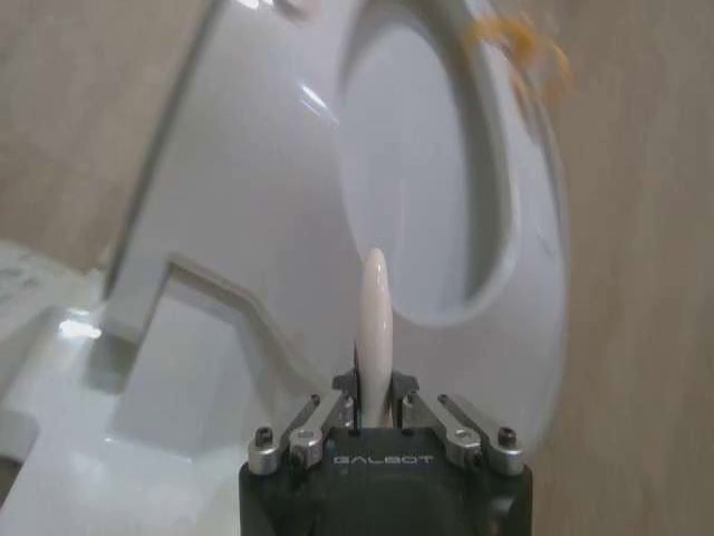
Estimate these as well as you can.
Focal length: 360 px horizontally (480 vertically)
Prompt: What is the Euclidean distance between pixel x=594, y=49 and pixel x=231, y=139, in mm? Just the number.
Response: 919

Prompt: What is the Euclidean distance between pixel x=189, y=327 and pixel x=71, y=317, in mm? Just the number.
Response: 65

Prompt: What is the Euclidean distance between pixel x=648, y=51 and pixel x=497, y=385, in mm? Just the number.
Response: 710

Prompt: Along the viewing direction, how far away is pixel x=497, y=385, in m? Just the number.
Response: 0.341

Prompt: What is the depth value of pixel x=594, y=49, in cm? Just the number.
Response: 82.4

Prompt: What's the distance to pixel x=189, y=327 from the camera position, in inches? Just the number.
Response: 9.2

